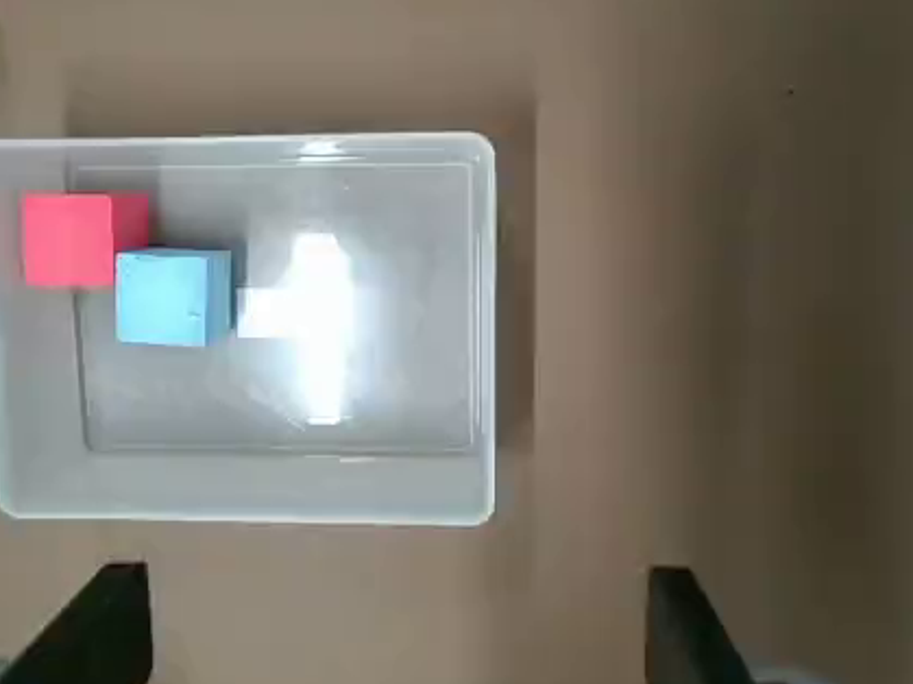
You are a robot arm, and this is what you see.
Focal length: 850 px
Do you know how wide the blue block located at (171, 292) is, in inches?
2.9 inches

